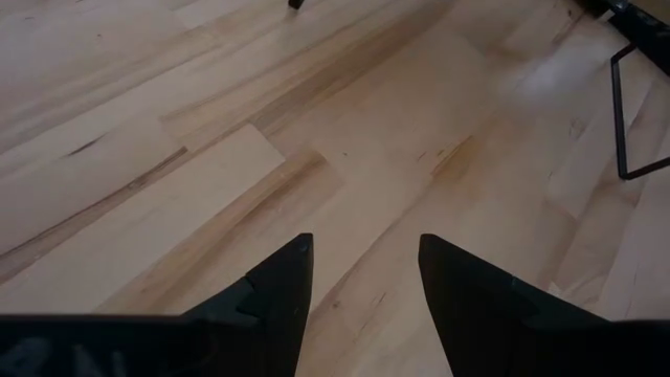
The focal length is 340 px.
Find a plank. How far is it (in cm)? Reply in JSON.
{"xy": [110, 251], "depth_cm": 20.6}
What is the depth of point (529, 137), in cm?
35.5
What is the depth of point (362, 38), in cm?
33.6
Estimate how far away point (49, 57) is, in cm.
23.8
